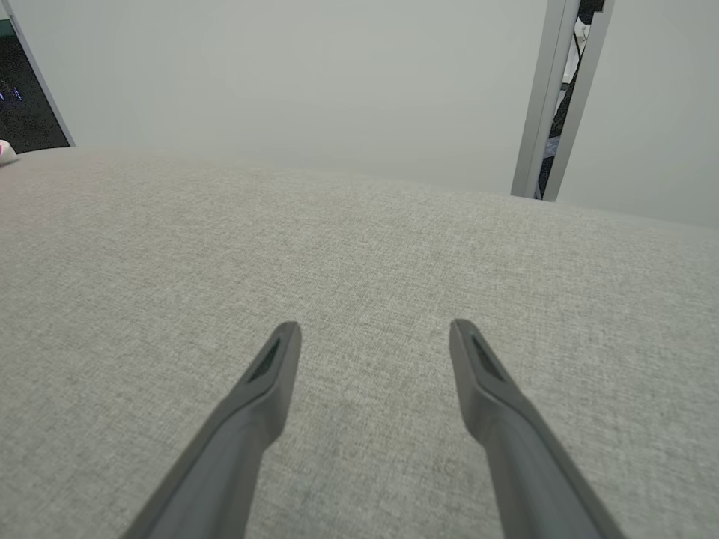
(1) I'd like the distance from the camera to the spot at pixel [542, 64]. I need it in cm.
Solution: It's about 46.2 cm away.
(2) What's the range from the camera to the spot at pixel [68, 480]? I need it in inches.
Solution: It's roughly 4.1 in from the lens.
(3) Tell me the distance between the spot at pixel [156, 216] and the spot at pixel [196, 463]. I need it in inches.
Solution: 9.0 in or so.
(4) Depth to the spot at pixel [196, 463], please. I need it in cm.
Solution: Maybe 6.2 cm.
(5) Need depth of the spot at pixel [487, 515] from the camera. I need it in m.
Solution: Roughly 0.091 m from the viewpoint.
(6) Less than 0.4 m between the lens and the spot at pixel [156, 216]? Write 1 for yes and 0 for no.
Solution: 1
